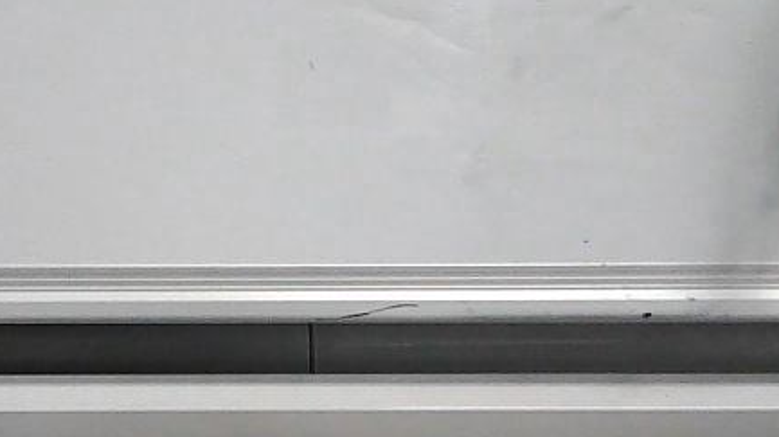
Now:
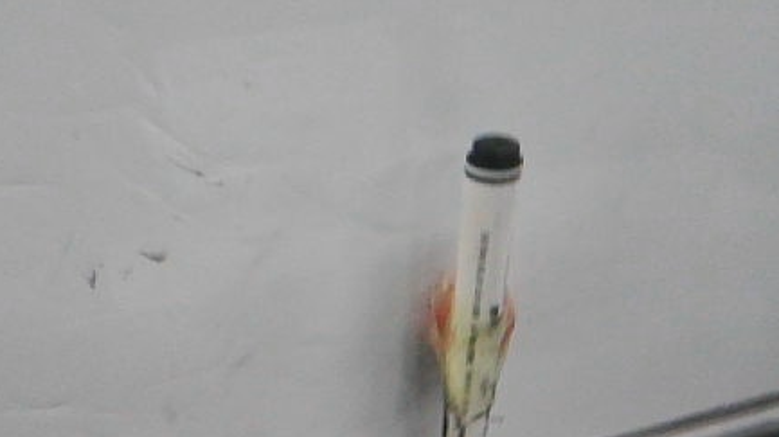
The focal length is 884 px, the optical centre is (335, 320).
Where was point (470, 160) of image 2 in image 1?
out of view
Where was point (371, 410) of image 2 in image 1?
[739, 133]
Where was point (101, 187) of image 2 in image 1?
out of view
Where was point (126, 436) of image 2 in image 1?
[461, 82]
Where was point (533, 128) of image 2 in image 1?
out of view
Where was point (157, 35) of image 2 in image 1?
out of view
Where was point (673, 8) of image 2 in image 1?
out of view
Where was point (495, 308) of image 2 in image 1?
out of view
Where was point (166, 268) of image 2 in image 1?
out of view
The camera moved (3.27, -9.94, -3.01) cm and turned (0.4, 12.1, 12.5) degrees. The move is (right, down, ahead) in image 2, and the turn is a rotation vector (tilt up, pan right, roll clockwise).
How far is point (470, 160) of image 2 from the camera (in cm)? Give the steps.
Match in image 1: out of view, so can't triangulate
Estimated depth: about 23.6 cm
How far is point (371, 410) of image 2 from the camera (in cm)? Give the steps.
Match in image 1: (739, 133)
Lens distortion: small
With the camera's turn undone = (739, 133) rotated by (-0.4, -12.1, -12.5) degrees = (486, 93)
Parallax in y = 93 - 410 = -317 px
Pixels from centre = 93 - 320 = -227 px
Depth = (focal length * move down - pixels from centre * move ahead) / parallax = (884 * (-9.94) - (-227) * (-3.01)) / (-317) = (-8786.96 - 683.27) / (-317) = -9470.23 / (-317) = 29.9 cm
